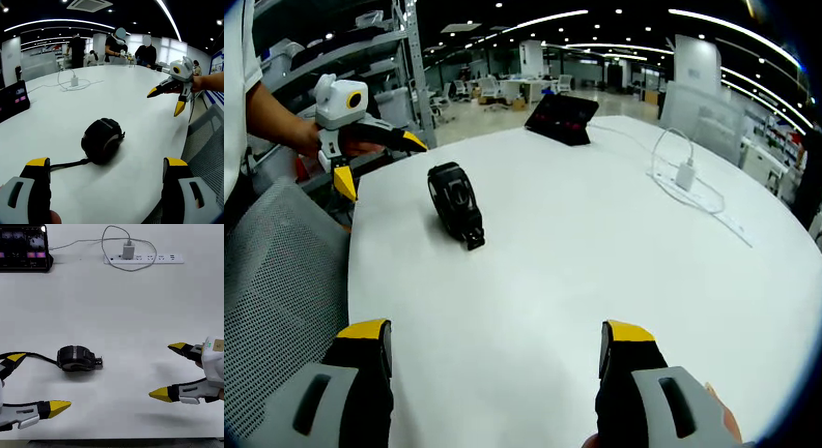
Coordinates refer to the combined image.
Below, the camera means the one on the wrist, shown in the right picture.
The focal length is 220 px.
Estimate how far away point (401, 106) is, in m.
1.007
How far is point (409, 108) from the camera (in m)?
1.047
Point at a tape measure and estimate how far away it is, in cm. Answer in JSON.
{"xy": [457, 201], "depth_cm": 25.6}
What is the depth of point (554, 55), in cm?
453.1
